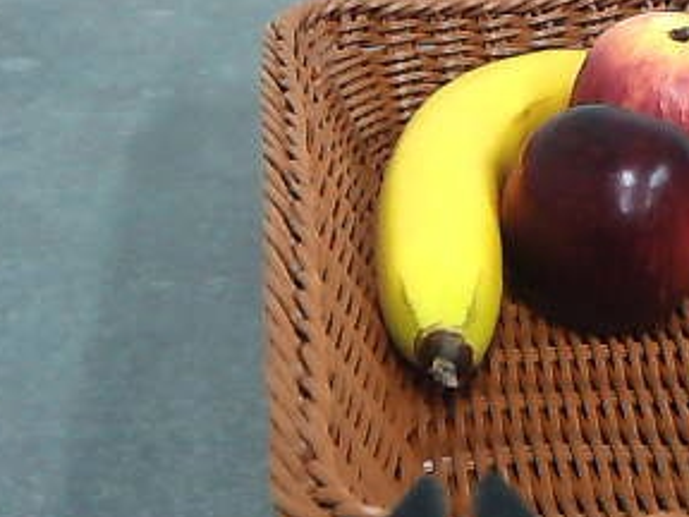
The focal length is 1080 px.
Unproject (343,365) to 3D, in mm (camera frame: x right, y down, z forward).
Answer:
(0, 25, 251)

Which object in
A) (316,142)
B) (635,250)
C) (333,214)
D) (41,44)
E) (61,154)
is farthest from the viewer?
(41,44)

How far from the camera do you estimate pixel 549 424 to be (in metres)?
0.291

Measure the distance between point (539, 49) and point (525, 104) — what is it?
60 mm

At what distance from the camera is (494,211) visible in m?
0.320

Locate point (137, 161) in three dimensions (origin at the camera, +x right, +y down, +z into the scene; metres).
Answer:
(-0.082, -0.039, 0.448)

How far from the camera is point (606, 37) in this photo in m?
0.358

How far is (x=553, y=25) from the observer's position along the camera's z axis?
0.424 metres

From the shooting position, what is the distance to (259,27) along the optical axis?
1.882ft

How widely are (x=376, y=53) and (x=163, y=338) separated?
145 millimetres

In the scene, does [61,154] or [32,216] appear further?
[61,154]

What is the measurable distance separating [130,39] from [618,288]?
0.337 metres

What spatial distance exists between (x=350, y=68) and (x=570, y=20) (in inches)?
3.53

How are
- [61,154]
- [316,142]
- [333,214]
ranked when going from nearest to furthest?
[333,214], [316,142], [61,154]

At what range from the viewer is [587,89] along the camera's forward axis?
351mm

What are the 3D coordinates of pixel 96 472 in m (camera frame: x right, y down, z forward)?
(-0.065, 0.057, 0.299)

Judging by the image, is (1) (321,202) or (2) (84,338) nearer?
(1) (321,202)

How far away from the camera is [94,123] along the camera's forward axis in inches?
18.84

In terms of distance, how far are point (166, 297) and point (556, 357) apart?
0.432 feet

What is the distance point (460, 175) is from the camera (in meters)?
0.326

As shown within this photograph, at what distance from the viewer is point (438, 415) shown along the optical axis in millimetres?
293

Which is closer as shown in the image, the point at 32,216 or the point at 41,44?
the point at 32,216

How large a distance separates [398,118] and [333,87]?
0.035 metres
